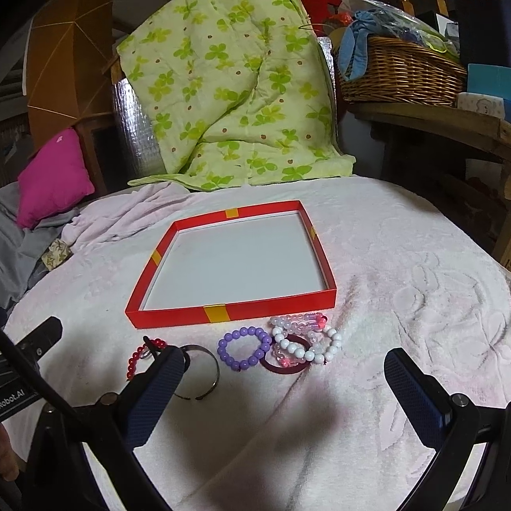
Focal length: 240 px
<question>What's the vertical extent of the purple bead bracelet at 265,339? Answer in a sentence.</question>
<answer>I'd say 0.016 m.</answer>
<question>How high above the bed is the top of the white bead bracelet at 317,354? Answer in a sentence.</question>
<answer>Its top is 0.019 m up.</answer>
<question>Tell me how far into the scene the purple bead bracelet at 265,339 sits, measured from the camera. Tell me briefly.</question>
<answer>Maybe 0.242 m.</answer>
